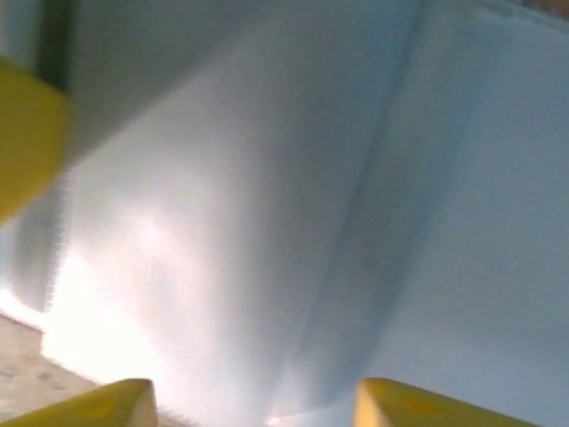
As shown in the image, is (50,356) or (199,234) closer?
(199,234)

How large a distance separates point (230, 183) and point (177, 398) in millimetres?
59

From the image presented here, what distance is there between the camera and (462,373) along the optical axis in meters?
0.117

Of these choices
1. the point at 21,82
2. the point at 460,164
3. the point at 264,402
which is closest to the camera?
the point at 21,82

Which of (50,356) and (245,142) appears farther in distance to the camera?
(50,356)

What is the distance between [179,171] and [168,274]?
2.4cm

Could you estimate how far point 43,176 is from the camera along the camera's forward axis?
0.099m

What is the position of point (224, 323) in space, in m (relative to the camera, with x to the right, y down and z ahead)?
(-0.013, 0.024, 0.126)

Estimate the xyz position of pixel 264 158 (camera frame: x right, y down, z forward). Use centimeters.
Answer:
(-0.4, -1.0, 10.9)

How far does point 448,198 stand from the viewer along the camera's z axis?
0.107 meters

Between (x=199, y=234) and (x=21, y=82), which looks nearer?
(x=21, y=82)

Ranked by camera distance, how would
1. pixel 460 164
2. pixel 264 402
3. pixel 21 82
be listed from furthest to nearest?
pixel 264 402
pixel 460 164
pixel 21 82

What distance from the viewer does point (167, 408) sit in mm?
141

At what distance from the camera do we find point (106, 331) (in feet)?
0.443

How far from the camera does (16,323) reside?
0.146 m

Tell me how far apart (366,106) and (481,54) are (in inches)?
0.82

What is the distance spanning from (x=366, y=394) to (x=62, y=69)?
0.082m

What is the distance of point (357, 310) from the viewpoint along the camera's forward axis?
11.9cm

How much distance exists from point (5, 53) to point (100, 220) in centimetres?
4.0

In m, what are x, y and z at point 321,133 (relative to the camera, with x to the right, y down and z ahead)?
(0.007, -0.015, 0.105)

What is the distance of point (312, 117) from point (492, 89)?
3.1cm

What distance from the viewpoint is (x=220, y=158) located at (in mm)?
111

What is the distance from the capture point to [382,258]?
11.4cm
